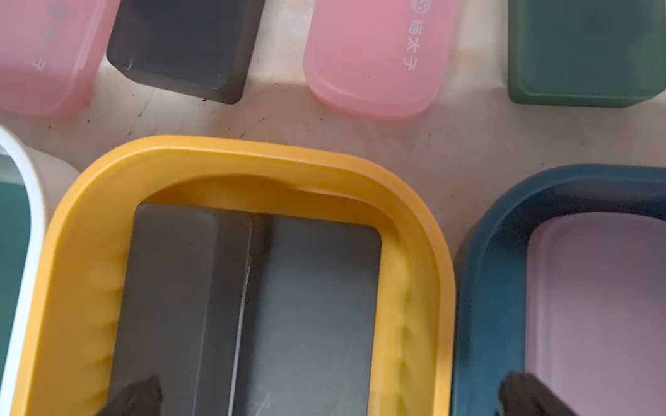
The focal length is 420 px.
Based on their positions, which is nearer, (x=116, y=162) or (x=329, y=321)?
(x=116, y=162)

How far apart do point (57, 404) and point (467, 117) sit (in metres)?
0.236

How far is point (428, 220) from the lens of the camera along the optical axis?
16.8 centimetres

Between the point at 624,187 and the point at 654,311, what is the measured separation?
0.057 meters

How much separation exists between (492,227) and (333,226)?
7.2 centimetres

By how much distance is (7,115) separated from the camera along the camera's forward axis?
0.808 feet

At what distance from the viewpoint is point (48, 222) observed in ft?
0.574

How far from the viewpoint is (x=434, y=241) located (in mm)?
168

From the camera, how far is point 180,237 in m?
0.188

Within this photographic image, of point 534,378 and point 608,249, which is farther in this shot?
point 608,249

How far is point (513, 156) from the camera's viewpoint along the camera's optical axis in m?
0.236

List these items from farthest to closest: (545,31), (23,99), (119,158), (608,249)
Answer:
(23,99), (545,31), (608,249), (119,158)

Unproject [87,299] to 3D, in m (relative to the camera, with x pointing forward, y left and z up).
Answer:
(0.194, 0.112, -0.038)

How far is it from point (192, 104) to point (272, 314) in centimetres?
12.4

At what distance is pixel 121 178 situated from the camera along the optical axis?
18.2 centimetres

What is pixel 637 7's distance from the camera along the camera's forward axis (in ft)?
0.705

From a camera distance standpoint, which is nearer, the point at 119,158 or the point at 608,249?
the point at 119,158

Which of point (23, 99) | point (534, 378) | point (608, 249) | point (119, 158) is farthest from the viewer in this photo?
point (23, 99)

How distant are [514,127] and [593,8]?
6.8 centimetres

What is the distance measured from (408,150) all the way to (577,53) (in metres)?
0.097

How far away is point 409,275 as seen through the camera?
200 millimetres

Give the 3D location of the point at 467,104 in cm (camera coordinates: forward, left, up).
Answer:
(23.8, -7.6, 5.5)

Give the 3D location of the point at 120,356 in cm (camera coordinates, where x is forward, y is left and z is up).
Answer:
(20.0, 9.9, -6.4)
